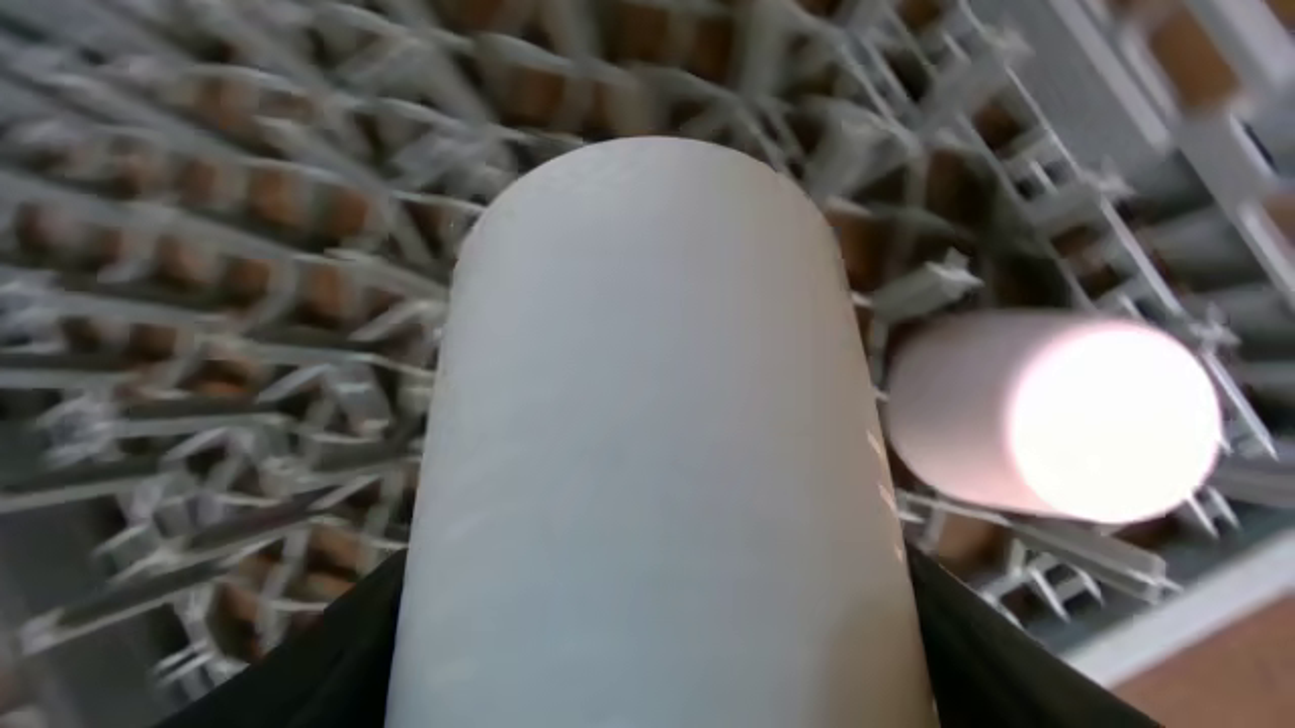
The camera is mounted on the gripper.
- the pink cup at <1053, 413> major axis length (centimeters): 10.8
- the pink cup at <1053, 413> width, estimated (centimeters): 5.9
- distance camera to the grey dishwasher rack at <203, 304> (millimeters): 307
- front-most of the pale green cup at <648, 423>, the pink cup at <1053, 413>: pale green cup
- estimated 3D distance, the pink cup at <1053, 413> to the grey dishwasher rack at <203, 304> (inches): 13.6
